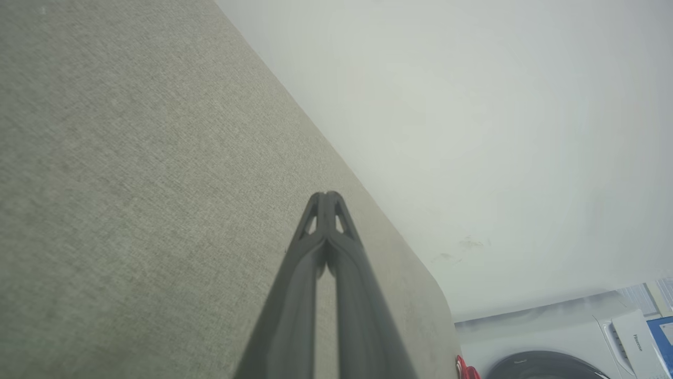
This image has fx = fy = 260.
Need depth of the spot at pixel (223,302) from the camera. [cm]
Approx. 17.2cm
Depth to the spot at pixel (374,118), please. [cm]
Approx. 61.6cm
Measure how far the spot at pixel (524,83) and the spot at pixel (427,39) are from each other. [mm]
Approx. 233mm
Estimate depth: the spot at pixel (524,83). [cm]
Approx. 53.7cm
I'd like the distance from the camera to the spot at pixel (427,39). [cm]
Approx. 51.0cm
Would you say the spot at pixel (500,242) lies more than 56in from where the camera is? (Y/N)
N
